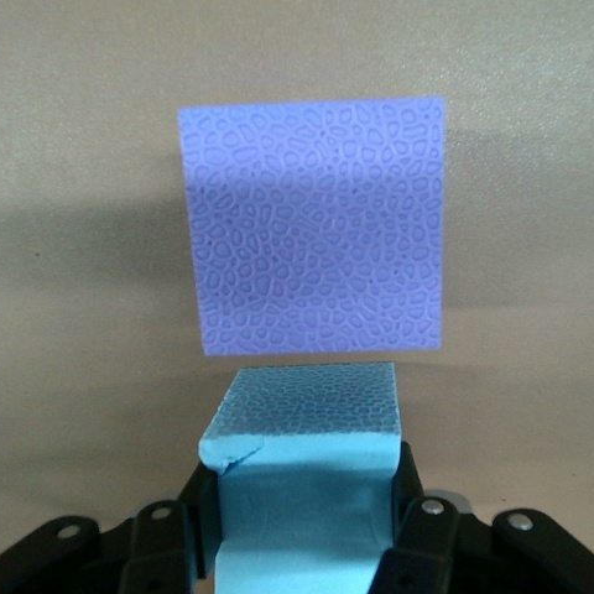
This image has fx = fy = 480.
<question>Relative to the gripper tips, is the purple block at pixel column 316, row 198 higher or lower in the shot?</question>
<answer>higher</answer>
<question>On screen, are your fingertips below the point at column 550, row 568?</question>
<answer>no</answer>
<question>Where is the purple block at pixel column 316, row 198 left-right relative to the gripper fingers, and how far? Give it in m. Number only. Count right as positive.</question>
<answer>+0.004</answer>
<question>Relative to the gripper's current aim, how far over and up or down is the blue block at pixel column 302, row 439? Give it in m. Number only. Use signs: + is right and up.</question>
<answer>[-0.001, +0.023]</answer>
